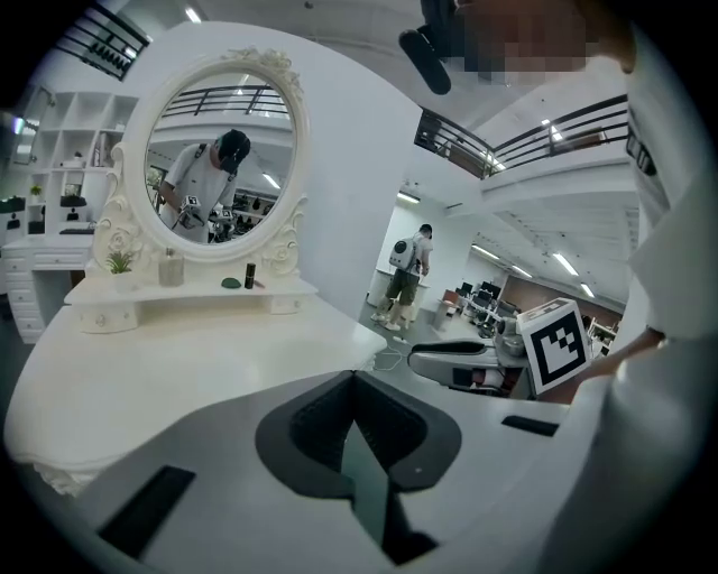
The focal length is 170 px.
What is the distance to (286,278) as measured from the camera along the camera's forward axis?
2.061 feet

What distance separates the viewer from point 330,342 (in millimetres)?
484

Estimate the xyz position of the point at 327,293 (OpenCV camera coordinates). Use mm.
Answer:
(-162, 35, 923)

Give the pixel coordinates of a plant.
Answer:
(121, 264)

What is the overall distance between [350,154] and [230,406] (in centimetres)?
105.8

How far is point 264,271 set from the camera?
1.823 ft

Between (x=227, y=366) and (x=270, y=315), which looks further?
(x=270, y=315)

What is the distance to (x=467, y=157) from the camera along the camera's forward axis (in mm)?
2226

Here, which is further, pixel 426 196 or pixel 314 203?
pixel 426 196

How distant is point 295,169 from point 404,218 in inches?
128.86

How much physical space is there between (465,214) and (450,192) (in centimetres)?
66.7

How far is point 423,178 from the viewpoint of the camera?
8.048ft

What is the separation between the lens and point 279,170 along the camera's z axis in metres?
0.490

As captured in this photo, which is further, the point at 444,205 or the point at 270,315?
the point at 444,205

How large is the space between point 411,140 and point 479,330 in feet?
16.675

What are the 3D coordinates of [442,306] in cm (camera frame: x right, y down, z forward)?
(199.7, 46.1, 366.5)

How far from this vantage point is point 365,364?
46.2 cm

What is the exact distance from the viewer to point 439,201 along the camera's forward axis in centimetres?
315.1
